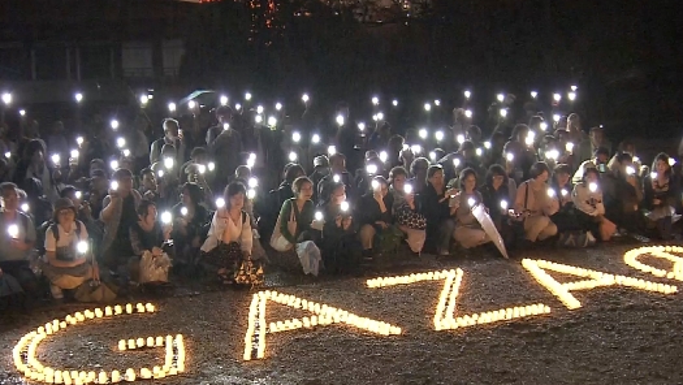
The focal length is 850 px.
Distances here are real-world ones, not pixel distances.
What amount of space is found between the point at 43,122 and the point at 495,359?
54.8 ft

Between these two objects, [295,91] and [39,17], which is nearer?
[295,91]

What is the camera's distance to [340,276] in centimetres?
877

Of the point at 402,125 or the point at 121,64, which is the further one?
the point at 121,64

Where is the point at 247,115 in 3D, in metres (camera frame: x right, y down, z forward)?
(-1.50, -1.24, 13.51)

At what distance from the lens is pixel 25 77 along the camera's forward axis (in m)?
26.2

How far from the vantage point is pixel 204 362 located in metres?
6.32

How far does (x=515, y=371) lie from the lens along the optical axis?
239 inches

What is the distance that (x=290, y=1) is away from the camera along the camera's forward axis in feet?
70.5

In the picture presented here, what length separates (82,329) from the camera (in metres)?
7.03

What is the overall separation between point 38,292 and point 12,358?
4.74 ft

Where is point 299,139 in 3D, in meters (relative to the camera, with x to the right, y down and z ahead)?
(-0.65, -0.82, 13.19)

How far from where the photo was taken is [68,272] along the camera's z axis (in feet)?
25.4

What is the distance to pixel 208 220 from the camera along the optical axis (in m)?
9.09

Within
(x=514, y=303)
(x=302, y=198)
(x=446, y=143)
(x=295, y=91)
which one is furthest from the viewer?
(x=295, y=91)

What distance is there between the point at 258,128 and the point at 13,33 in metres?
16.2

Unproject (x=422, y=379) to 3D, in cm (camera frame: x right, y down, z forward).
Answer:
(57, 131, 596)

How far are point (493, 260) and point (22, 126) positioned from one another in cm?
730

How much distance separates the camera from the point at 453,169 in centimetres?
1072

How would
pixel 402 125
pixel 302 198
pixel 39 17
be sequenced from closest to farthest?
1. pixel 302 198
2. pixel 402 125
3. pixel 39 17

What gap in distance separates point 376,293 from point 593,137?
5250 mm

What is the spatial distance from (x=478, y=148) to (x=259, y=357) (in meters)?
5.90

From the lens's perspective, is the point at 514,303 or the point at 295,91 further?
the point at 295,91
